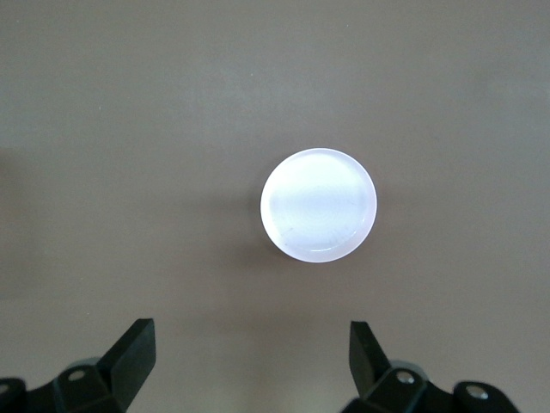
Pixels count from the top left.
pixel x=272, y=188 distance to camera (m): 0.533
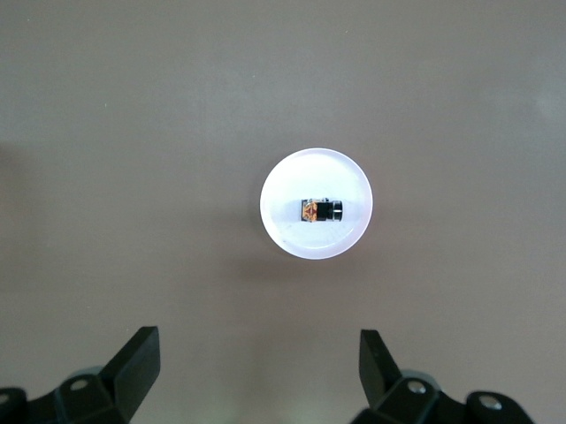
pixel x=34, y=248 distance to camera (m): 0.579
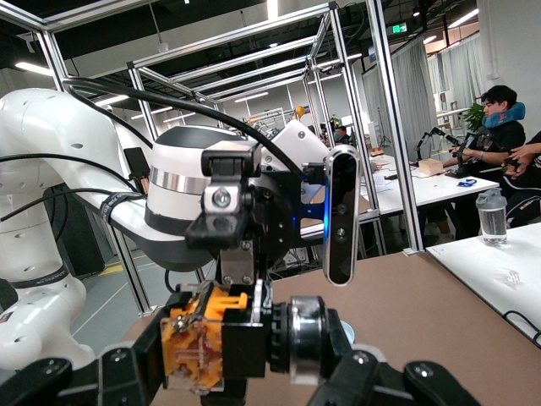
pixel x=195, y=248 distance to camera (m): 0.127
